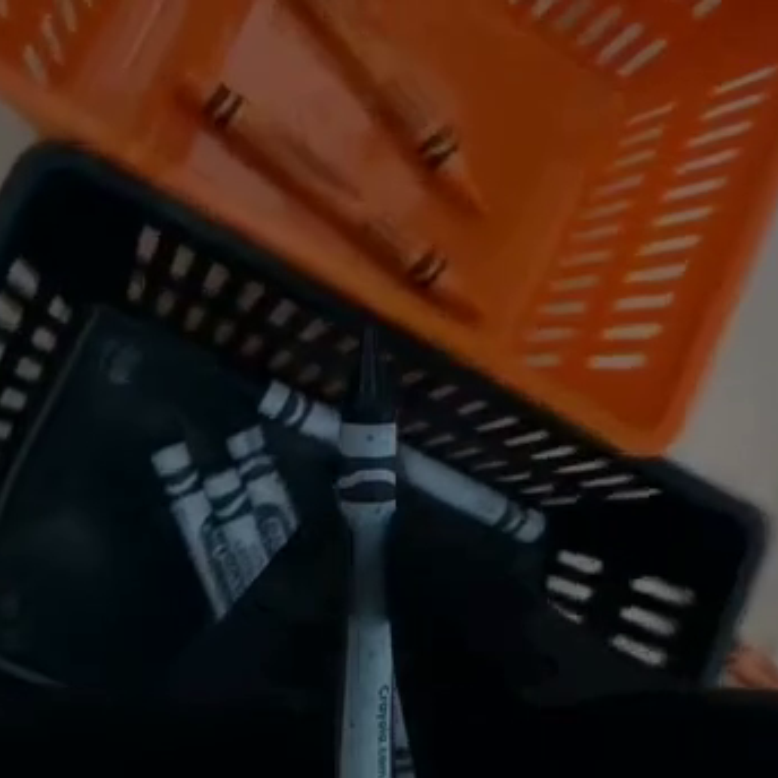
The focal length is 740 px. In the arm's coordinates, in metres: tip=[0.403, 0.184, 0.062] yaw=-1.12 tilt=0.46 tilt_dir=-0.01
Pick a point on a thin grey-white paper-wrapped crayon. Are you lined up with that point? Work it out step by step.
Thin grey-white paper-wrapped crayon: at (274, 509)
Where the gripper would land: (286, 505)
Gap right in the image ≈ -0.003 m
Gap up in the image ≈ -0.001 m
Image right, in the arm's axes = (cos(yaw), sin(yaw)) = (cos(-1.12), sin(-1.12)) = (0.436, -0.900)
Image up, in the arm's axes = (-sin(yaw), cos(yaw)) = (0.900, 0.436)
Move = gap right × image right + gap up × image up = -0.003 × (0.436, -0.900) + (-0.001) × (0.900, 0.436) = (-0.002, 0.002) m
Target = tip + move = (0.403, 0.184) + (-0.002, 0.002) = (0.401, 0.186) m
Distance to move = √((-0.002)² + 0.002²) = 0.003 m
Lined up (within 0.02 m)? 0.003 < 0.02, so yes
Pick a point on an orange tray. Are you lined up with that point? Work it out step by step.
Orange tray: at (627, 105)
Where the gripper would land: (286, 505)
Gap right in the image ≈ 0.091 m
Gap up in the image ≈ 0.103 m
Image right, in the arm's axes = (cos(yaw), sin(yaw)) = (cos(-1.12), sin(-1.12)) = (0.436, -0.900)
Image up, in the arm's axes = (-sin(yaw), cos(yaw)) = (0.900, 0.436)
Move = gap right × image right + gap up × image up = 0.091 × (0.436, -0.900) + 0.103 × (0.900, 0.436) = (0.132, -0.037) m
Target = tip + move = (0.403, 0.184) + (0.132, -0.037) = (0.535, 0.147) m
Distance to move = √(0.132² + (-0.037)²) = 0.137 m
Lined up (within 0.02 m)? 0.137 ≥ 0.02, so no
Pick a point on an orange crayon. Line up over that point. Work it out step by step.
Orange crayon: at (254, 132)
Where the gripper would land: (286, 505)
Gap right in the image ≈ -0.008 m
Gap up in the image ≈ 0.084 m
Image right, in the arm's axes = (cos(yaw), sin(yaw)) = (cos(-1.12), sin(-1.12)) = (0.436, -0.900)
Image up, in the arm's axes = (-sin(yaw), cos(yaw)) = (0.900, 0.436)
Move = gap right × image right + gap up × image up = -0.008 × (0.436, -0.900) + 0.084 × (0.900, 0.436) = (0.072, 0.044) m
Target = tip + move = (0.403, 0.184) + (0.072, 0.044) = (0.475, 0.228) m
Distance to move = √(0.072² + 0.044²) = 0.084 m
Lined up before the move (within 0.02 m)? 0.084 ≥ 0.02, so no
